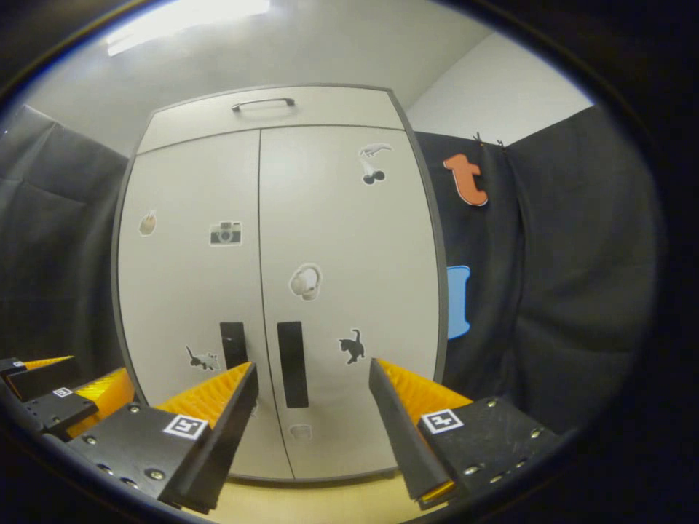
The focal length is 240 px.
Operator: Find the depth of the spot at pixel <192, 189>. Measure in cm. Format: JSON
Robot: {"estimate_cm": 24.6}
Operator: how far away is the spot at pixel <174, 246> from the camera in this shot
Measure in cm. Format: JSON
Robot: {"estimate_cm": 23.4}
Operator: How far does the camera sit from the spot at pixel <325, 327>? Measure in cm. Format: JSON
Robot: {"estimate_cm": 25.7}
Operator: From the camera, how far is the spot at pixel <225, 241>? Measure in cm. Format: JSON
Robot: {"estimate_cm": 24.8}
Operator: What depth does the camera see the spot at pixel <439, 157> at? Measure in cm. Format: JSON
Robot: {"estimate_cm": 70.0}
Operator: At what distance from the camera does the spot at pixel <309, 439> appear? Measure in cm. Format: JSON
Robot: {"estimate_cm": 24.0}
